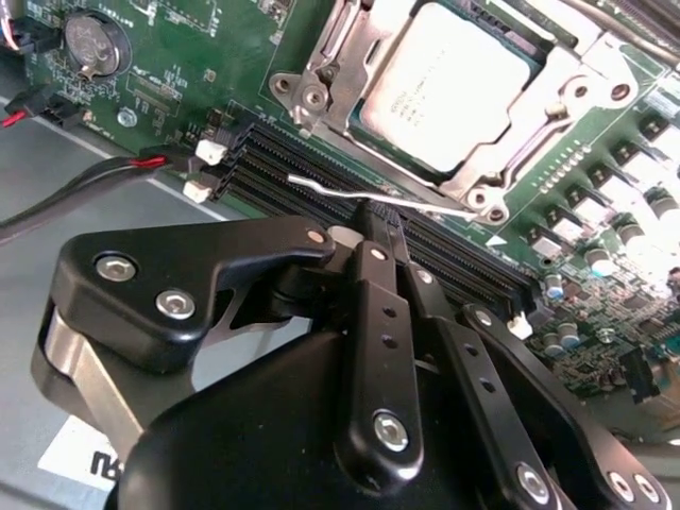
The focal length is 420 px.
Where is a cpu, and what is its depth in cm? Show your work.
Position in the image: (446, 80)
Edges: (410, 154), (485, 32)
Size in pixels = sqrt((485 - 410)**2 + (154 - 32)**2) = 143 px
Real size ~ 4.2 cm
Distance = focal length * real size / size in pixels = 420 * 4.2 / 143 = 12.3 cm
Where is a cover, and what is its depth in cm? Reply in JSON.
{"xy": [337, 58], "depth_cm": 13.4}
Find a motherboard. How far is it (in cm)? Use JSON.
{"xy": [180, 65], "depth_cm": 15.2}
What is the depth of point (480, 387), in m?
0.082
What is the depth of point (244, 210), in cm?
19.0
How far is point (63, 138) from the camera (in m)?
0.173
